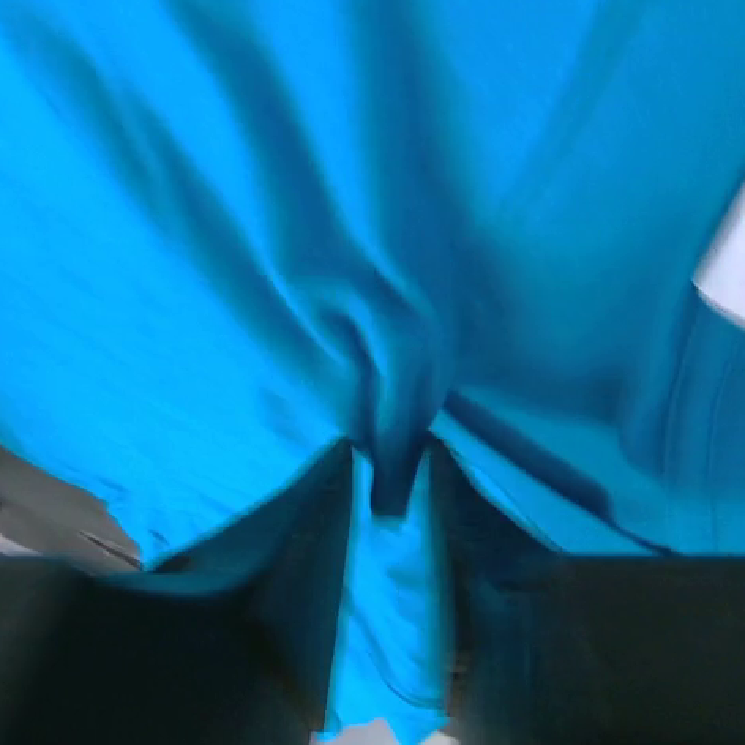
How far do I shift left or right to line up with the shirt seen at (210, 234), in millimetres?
53 left

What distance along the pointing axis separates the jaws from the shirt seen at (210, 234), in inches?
2.5

